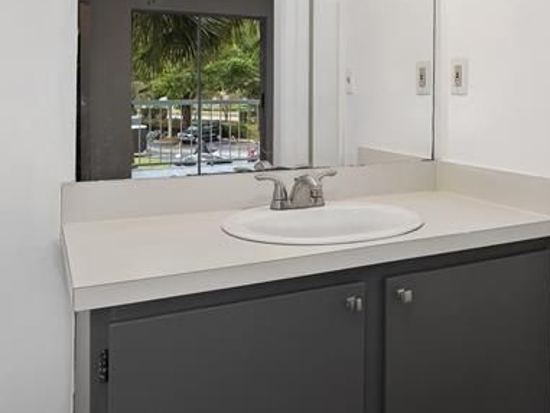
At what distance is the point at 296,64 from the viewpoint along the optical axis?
2049 millimetres

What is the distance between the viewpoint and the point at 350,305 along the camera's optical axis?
147 centimetres

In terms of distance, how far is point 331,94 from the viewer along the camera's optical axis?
210cm

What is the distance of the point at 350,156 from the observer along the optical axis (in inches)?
83.8

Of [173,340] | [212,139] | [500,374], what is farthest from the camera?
[212,139]

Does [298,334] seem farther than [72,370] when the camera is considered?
No

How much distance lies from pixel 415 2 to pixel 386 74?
26cm

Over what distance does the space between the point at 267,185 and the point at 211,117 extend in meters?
0.24

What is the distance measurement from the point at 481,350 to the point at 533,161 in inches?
20.7

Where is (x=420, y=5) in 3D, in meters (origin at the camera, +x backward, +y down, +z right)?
(-2.17, -0.65, 0.47)

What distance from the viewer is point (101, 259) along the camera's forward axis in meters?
1.46

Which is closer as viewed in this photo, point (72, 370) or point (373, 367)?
point (373, 367)

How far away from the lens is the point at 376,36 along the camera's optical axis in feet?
6.95

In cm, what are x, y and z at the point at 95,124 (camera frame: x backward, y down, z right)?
(-184, -21, -42)

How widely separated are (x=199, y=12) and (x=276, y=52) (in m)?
0.23

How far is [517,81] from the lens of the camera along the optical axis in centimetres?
182

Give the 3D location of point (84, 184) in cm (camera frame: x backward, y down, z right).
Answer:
(-184, -6, -45)

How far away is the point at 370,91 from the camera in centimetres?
214

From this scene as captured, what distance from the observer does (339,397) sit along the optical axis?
148 centimetres

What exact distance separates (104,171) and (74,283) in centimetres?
62

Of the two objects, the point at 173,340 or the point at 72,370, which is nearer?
the point at 173,340

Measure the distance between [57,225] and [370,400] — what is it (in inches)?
33.9

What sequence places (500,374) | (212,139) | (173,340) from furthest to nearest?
(212,139)
(500,374)
(173,340)
